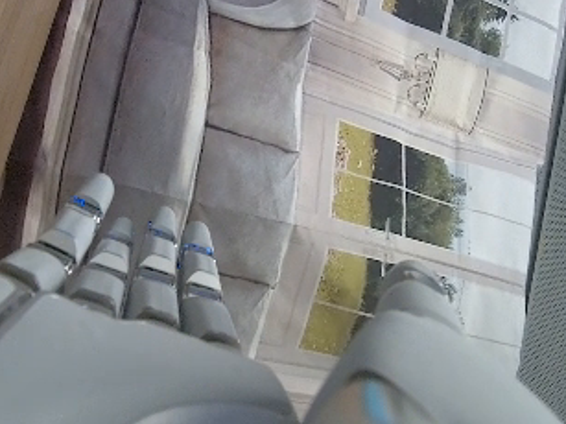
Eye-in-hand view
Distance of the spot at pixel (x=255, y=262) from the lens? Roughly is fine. 581 mm
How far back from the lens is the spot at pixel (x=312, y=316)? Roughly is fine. 618 mm
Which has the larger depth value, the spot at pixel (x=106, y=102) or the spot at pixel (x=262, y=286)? the spot at pixel (x=262, y=286)
